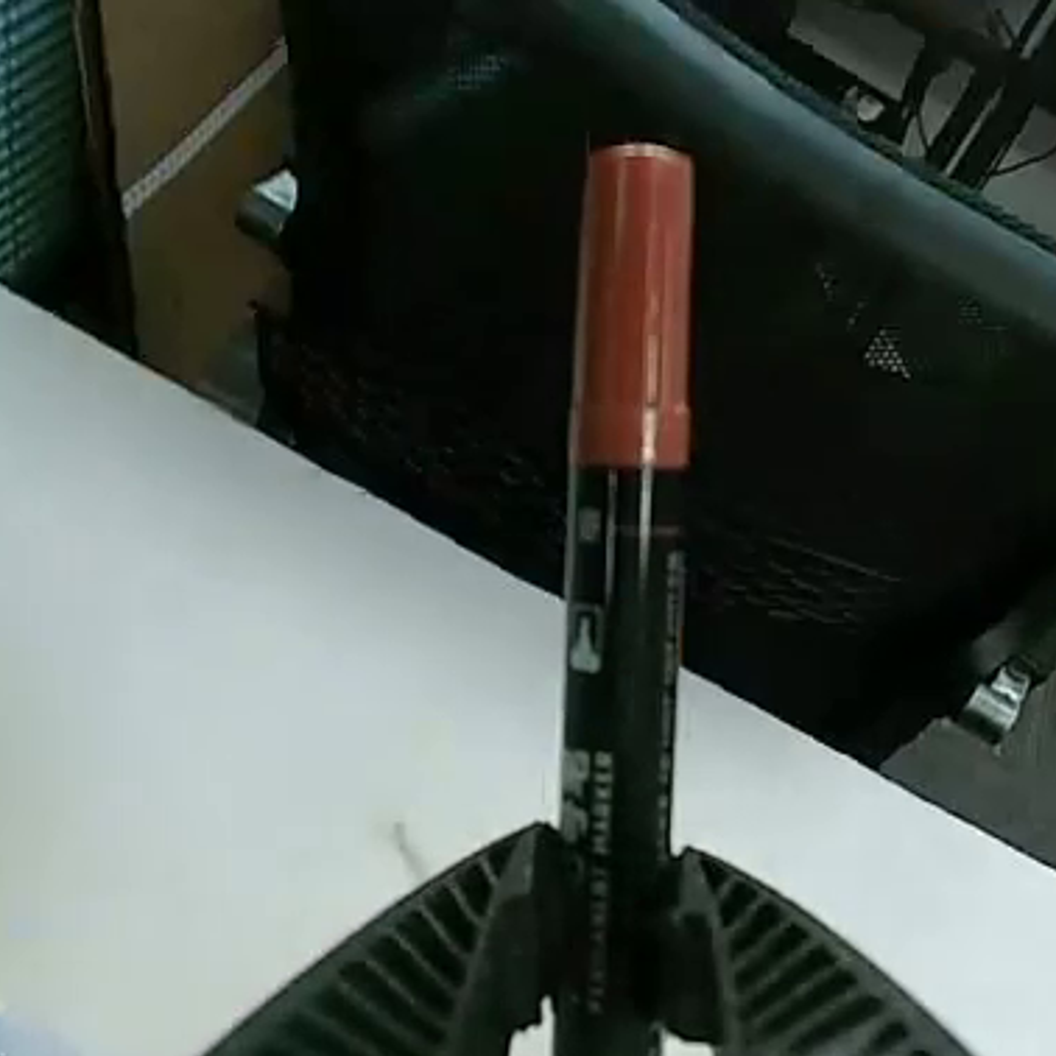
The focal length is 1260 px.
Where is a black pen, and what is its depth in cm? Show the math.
Pixel: (610, 643)
Endpoints: (562, 740), (673, 745)
Apparent span = sqrt((673 - 562)^2 + (745 - 740)^2) = 111 px
Real span: about 1.2 cm
Distance from the camera = focal length * real span / apparent span = 1260 * 1.2 / 111 = 13.6 cm
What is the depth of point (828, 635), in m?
0.727
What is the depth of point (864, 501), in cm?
63.4
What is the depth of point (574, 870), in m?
0.138
